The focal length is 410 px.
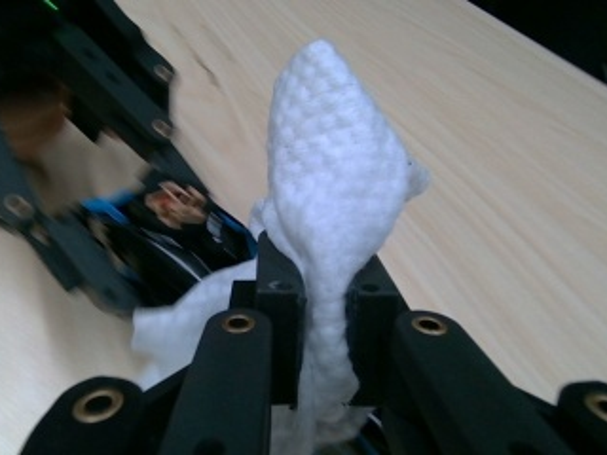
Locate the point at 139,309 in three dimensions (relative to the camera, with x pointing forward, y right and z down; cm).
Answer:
(11.9, -4.9, 2.5)

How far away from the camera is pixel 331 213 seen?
3.48 inches

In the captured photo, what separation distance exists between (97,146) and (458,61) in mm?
310

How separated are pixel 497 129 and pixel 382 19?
0.569ft

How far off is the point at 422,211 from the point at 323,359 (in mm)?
175

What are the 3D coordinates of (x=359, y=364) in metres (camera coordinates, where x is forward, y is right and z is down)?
(0.080, 0.011, 0.026)

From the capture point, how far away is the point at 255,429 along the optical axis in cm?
4.8

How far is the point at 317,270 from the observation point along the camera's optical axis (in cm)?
8.6

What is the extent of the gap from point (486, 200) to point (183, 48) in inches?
9.51

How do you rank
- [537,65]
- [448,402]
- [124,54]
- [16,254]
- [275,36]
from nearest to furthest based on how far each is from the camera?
[448,402] < [124,54] < [16,254] < [275,36] < [537,65]

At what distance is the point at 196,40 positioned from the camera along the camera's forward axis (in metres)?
0.32

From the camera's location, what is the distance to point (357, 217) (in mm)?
89

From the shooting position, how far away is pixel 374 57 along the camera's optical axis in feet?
1.15

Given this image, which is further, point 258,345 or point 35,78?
point 35,78

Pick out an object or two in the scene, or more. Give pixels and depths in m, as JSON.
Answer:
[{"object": "white wipe", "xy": [334, 179], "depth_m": 0.090}]

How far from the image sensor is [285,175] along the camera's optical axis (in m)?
0.09

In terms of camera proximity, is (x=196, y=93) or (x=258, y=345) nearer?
(x=258, y=345)

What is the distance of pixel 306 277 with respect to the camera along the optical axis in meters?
0.09
